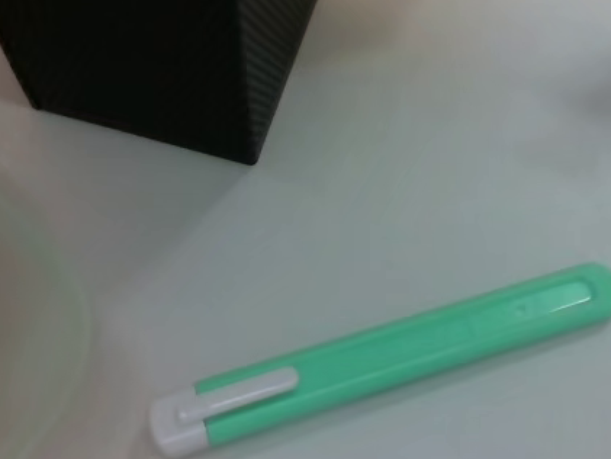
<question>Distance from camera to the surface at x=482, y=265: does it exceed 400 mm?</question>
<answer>no</answer>
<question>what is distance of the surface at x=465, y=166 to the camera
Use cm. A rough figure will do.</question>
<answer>Its depth is about 26 cm.</answer>
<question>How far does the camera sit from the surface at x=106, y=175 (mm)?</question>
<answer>Close to 258 mm.</answer>
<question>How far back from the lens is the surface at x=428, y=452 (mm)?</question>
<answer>224 mm from the camera.</answer>
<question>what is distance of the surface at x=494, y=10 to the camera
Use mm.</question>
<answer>Depth: 284 mm.</answer>
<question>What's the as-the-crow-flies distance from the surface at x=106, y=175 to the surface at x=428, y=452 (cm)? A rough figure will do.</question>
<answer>I get 12 cm.</answer>
